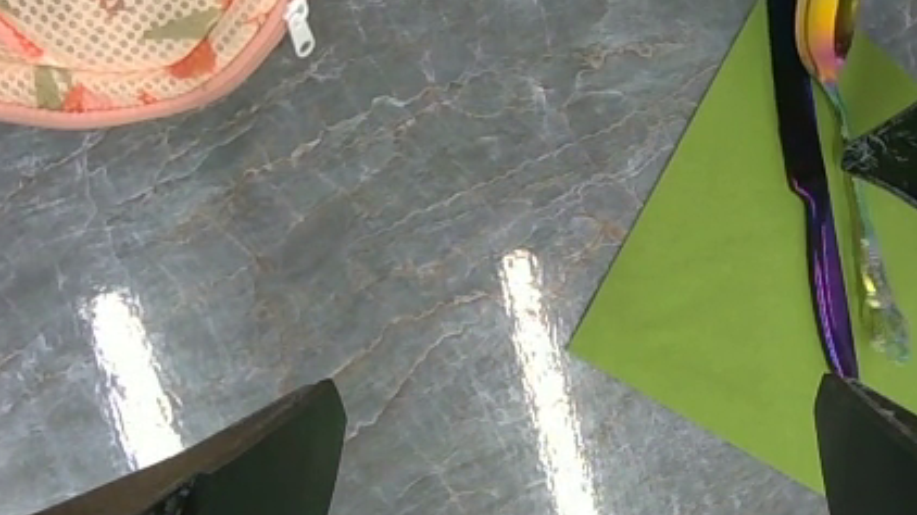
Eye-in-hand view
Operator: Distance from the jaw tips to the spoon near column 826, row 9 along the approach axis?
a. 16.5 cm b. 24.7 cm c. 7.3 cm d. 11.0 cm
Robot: b
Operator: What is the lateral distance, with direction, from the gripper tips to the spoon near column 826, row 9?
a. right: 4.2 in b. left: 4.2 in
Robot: a
